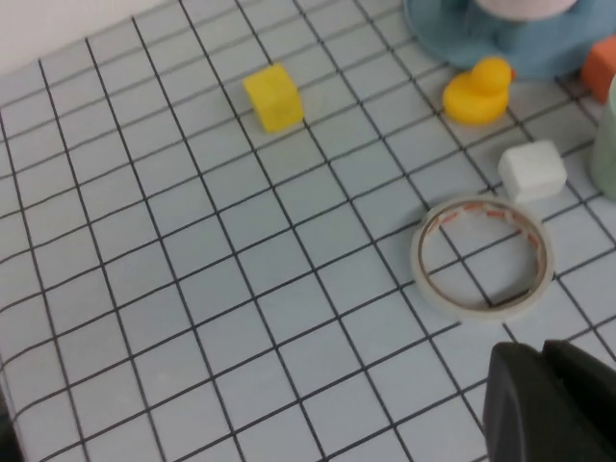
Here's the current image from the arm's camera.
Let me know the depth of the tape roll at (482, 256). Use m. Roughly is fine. 0.41 metres
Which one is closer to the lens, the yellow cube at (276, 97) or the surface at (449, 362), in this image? the surface at (449, 362)
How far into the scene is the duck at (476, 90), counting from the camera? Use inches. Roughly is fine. 17 inches
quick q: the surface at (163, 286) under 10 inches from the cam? no
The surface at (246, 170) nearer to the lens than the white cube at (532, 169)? no
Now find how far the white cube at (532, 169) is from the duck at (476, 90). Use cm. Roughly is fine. 8 centimetres
